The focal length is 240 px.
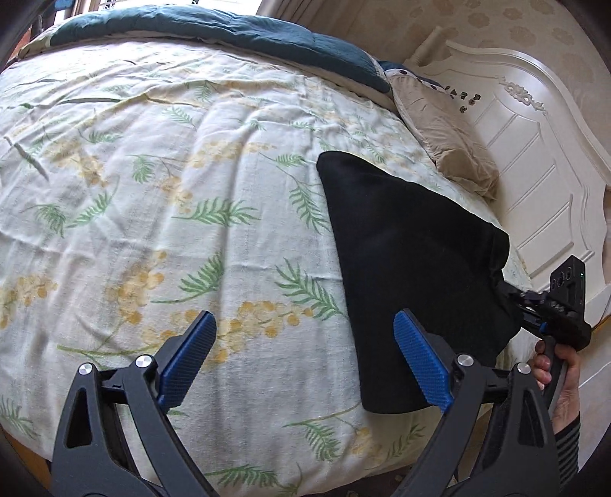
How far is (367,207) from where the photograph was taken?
209 millimetres

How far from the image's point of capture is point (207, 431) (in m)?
0.093

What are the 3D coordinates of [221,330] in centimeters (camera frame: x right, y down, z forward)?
(-5.1, 4.9, 13.0)

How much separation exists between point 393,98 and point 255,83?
57.0cm

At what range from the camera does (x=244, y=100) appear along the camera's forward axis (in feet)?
0.997

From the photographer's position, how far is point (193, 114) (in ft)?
0.762

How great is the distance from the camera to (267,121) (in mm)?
288

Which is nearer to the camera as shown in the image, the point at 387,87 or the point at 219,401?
the point at 219,401

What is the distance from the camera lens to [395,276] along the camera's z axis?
17.2 cm

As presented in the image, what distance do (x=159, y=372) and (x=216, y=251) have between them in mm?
103

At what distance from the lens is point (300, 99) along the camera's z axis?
0.396 metres

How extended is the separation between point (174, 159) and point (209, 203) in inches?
2.56

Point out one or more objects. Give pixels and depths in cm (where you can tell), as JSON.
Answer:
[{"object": "blue quilt", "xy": [229, 34]}, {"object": "tan pillow", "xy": [447, 145], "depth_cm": 51.7}, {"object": "headboard", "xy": [534, 160]}, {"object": "flowered bed cover", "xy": [153, 191], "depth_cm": 15.5}, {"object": "pants", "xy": [412, 252]}, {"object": "striped sleeve", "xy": [569, 439]}]

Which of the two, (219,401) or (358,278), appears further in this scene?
(358,278)

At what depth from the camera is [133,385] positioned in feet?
0.167

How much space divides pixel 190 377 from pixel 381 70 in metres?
0.979

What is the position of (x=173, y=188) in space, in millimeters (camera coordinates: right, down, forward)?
(-107, -48, 166)

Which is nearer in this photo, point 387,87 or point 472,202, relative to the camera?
point 472,202
